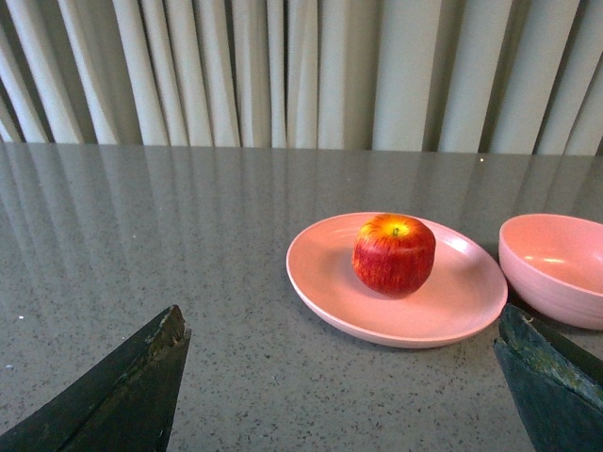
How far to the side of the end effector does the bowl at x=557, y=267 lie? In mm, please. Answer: Right: 248 millimetres
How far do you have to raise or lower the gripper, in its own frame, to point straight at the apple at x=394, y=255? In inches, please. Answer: Down: 3.9 inches
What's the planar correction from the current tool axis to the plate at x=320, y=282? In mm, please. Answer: Right: 10 millimetres, down: 146 millimetres
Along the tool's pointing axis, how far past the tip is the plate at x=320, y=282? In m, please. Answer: 0.202 metres
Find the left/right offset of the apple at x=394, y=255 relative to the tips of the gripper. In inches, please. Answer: Right: 2.6 inches
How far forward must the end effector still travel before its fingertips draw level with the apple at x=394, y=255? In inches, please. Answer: 6.8 inches
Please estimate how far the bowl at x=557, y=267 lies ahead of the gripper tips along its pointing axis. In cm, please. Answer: 22.7 centimetres
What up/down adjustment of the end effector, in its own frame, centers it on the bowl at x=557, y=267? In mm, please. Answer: Down: 149 millimetres
